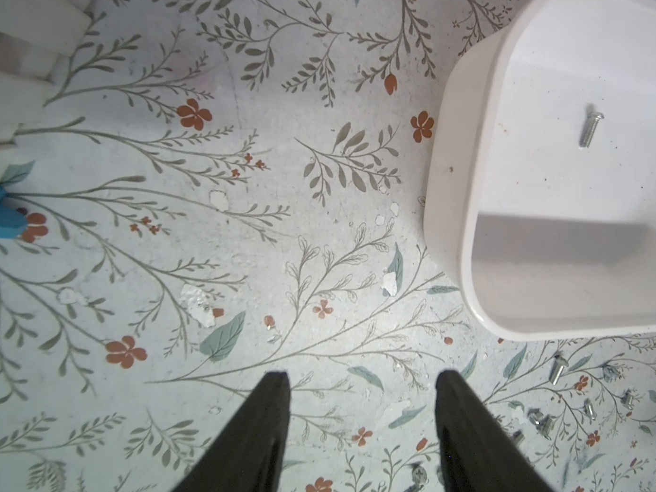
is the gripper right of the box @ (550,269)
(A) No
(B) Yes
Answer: (A) No
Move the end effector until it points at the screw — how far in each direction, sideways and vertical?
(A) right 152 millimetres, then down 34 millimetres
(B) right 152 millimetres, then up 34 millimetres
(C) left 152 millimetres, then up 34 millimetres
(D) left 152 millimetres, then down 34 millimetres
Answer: (B) right 152 millimetres, then up 34 millimetres
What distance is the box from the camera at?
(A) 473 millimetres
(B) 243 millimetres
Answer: (B) 243 millimetres
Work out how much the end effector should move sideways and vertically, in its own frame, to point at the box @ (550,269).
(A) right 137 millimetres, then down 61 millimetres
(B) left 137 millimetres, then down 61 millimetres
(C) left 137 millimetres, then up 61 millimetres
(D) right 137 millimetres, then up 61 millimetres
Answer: (A) right 137 millimetres, then down 61 millimetres
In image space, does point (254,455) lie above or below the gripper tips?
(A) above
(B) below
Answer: (B) below
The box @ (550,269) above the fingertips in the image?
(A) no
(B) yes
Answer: (B) yes
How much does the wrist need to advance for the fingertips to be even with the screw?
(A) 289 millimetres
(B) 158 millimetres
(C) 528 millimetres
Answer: (B) 158 millimetres
